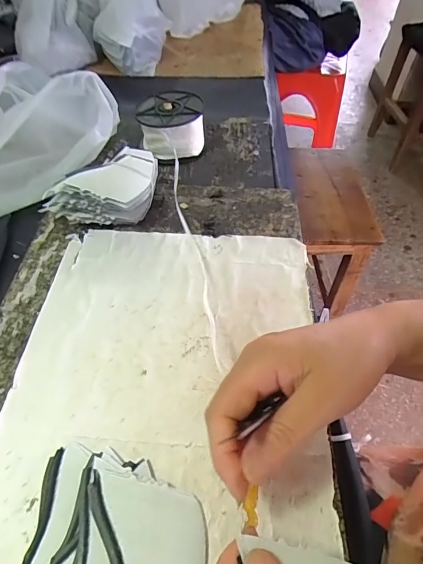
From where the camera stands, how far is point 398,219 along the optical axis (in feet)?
5.229

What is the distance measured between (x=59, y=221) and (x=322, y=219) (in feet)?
1.822

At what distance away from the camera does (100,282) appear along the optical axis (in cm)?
38.3

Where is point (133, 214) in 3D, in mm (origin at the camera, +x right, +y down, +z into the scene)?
(-85, -74, 418)

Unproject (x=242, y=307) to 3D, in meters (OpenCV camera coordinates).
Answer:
(0.029, 0.024, 0.368)

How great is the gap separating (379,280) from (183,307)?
119.6cm

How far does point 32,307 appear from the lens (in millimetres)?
365

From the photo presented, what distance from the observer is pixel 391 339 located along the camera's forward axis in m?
0.238

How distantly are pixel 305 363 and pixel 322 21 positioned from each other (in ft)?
4.371

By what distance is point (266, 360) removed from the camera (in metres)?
0.217

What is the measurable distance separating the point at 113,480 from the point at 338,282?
30.04 inches

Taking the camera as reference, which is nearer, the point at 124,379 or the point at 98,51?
the point at 124,379

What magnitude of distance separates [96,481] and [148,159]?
1.081 ft

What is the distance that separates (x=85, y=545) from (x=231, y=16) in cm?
98.4

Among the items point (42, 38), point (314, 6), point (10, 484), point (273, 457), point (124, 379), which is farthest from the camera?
point (314, 6)

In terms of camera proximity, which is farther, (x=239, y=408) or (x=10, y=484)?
(x=10, y=484)

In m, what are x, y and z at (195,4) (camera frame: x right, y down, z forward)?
(-0.036, -0.610, 0.847)

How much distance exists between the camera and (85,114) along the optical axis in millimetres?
479

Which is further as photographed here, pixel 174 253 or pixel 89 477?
pixel 174 253

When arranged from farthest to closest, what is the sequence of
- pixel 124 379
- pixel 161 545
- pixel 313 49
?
1. pixel 313 49
2. pixel 124 379
3. pixel 161 545

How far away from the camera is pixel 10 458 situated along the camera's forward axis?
0.279 metres

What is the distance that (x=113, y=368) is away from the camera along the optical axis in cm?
32.7

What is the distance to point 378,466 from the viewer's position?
15.86 inches
